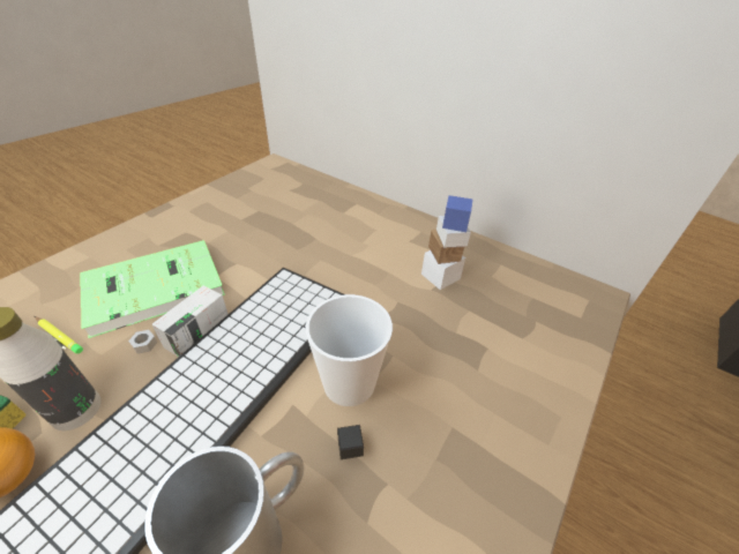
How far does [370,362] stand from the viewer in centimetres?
38.7

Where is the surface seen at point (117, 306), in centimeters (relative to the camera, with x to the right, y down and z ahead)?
(-34.2, 4.0, 53.0)

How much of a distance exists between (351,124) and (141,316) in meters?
0.496

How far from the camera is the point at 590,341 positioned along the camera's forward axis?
1.765 ft

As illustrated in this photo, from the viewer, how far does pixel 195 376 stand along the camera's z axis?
1.499 feet

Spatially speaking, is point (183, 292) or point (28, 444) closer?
point (28, 444)

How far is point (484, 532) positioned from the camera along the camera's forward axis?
14.32 inches

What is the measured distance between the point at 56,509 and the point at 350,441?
10.65 inches

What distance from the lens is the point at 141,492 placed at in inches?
14.33

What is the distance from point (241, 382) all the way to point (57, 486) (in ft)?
0.606

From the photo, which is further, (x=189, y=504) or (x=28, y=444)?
(x=28, y=444)

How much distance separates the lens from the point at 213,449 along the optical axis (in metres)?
0.299

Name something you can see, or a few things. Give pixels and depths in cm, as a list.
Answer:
- cup (349, 338): 47.2 cm
- cube (457, 214): 52.8 cm
- pen (59, 335): 50.4 cm
- box (189, 320): 48.0 cm

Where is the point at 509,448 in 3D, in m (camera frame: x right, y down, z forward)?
(0.152, 0.186, 0.423)

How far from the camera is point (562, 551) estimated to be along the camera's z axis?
1.104 metres

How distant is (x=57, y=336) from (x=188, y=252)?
0.659 feet

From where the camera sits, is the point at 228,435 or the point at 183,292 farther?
the point at 183,292

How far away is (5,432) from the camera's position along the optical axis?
36.8 cm
